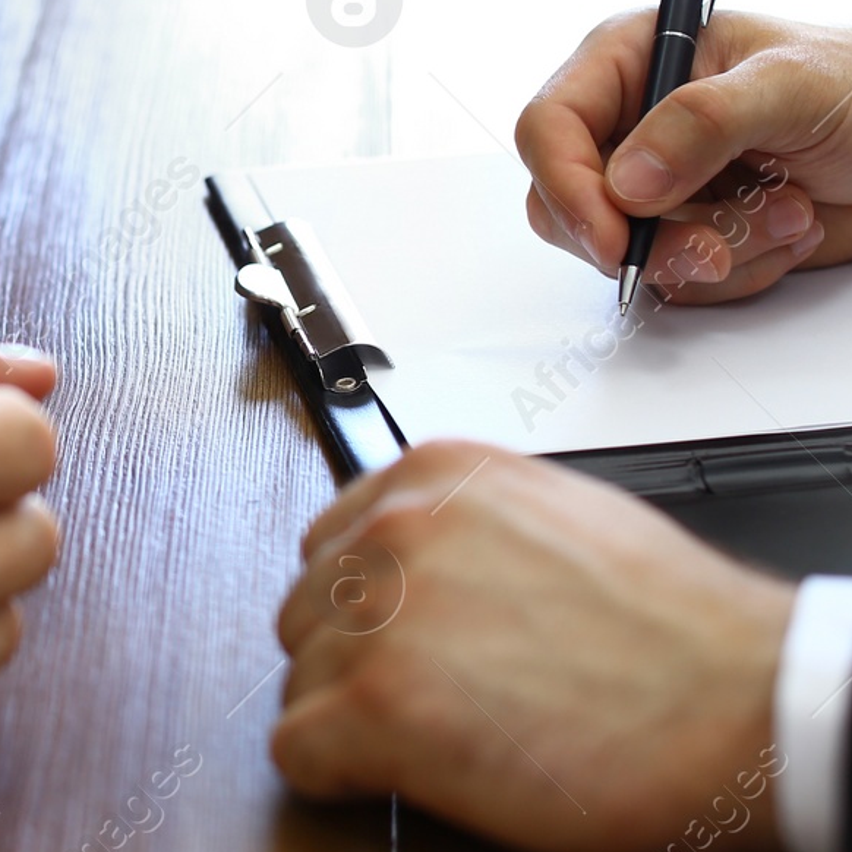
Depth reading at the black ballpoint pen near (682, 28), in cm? The camera is 74.0 cm from the black ballpoint pen near (682, 28).
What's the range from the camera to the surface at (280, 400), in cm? About 68.3 cm.
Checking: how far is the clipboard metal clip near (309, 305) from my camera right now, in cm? I'd estimate 71.2 cm.
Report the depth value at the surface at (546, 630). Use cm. 55.0 cm or so.
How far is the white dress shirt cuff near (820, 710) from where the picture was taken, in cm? It's 52.4 cm away.
